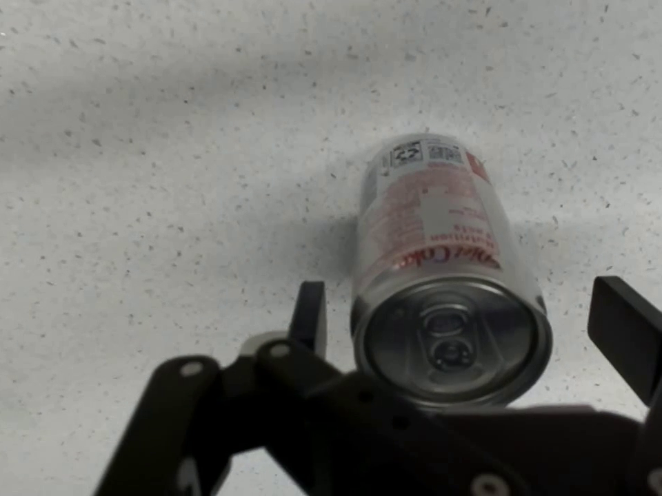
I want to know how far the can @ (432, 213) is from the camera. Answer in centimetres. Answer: 14.8 cm
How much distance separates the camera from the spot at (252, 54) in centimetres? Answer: 20.2 cm
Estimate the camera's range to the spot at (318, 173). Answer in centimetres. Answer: 22.6 cm
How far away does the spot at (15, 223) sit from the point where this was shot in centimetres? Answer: 25.3 cm
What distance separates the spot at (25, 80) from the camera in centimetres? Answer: 21.6 cm
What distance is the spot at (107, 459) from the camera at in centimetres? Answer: 34.6 cm
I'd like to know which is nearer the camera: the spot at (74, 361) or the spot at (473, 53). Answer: The spot at (473, 53)
